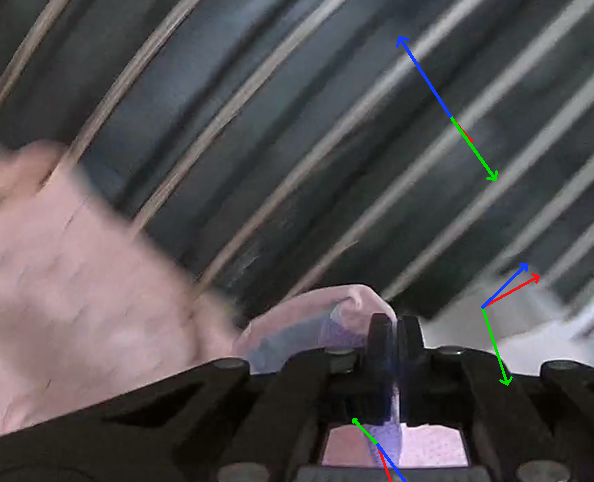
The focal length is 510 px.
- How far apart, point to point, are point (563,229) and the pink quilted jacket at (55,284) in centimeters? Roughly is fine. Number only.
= 88
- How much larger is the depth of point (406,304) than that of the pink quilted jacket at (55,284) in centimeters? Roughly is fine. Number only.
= 32
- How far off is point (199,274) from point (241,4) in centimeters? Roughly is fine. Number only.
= 40
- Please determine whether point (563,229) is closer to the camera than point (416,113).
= nope
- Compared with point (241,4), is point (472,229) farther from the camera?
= yep
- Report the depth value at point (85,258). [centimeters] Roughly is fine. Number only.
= 66
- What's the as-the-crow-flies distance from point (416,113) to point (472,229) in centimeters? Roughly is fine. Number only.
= 23
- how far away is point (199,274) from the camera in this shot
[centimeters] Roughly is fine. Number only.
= 80
